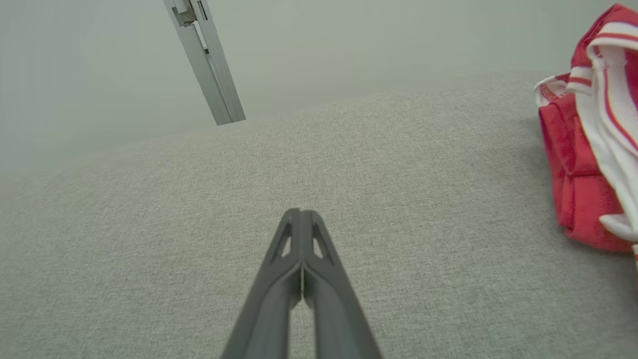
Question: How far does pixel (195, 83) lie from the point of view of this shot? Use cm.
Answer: Pixel (195, 83) sits 66.8 centimeters from the camera.

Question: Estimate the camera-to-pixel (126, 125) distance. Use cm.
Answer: The distance from the camera to pixel (126, 125) is 70.2 centimeters.

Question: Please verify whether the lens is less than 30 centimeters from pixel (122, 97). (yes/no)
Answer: No.

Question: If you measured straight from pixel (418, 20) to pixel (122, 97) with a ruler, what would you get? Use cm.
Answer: The actual distance between pixel (418, 20) and pixel (122, 97) is close to 65.9 centimeters.

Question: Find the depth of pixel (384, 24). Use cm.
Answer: Seen from the camera, pixel (384, 24) lies at a depth of 63.1 centimeters.

